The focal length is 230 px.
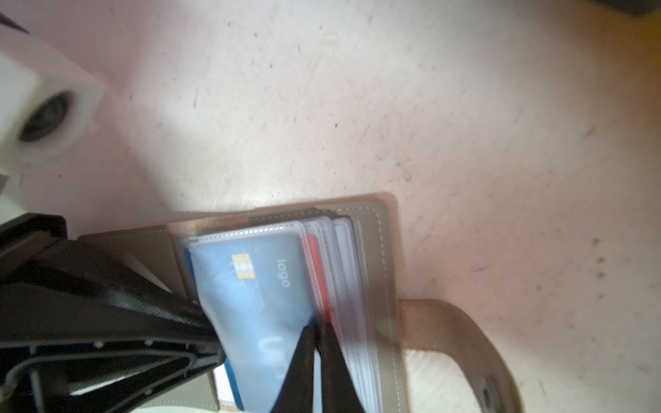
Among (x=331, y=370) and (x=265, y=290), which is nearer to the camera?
(x=331, y=370)

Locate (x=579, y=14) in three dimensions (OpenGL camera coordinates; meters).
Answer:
(0.070, 0.048, -0.062)

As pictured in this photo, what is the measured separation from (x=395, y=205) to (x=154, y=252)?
11.5 cm

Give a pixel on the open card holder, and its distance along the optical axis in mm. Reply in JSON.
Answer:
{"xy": [384, 250], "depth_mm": 90}

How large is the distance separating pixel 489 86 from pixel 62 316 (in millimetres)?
156

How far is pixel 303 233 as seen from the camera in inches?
3.41

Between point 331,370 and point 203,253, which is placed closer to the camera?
point 331,370

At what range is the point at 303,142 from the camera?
0.282 feet

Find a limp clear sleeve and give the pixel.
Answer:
[272, 231]

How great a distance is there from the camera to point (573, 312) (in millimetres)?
81

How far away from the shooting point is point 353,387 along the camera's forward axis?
0.063 meters

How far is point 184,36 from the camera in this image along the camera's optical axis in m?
0.086

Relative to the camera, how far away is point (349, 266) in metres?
0.089

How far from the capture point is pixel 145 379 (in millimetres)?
99

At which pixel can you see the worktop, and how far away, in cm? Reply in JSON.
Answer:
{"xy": [357, 107], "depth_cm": 7.9}

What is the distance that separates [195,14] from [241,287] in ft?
0.324

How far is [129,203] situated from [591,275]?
19.0cm

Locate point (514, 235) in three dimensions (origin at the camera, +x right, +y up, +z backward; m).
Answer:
(0.067, -0.009, -0.079)

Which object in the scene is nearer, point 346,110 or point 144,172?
point 346,110

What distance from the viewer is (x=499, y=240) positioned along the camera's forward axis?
80 millimetres
